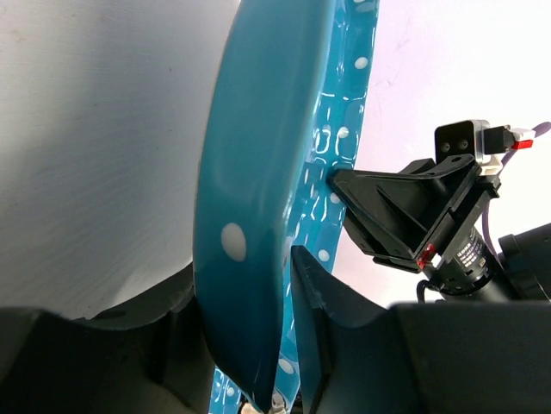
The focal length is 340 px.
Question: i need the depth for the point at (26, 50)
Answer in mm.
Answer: about 77 mm

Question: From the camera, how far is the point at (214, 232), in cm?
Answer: about 7.7 cm

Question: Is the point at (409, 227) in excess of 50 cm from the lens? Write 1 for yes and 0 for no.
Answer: 0

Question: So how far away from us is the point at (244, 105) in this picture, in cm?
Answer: about 7.2 cm

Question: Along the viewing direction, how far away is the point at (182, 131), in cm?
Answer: about 16.4 cm

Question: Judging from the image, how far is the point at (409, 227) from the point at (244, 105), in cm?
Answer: about 20.6 cm

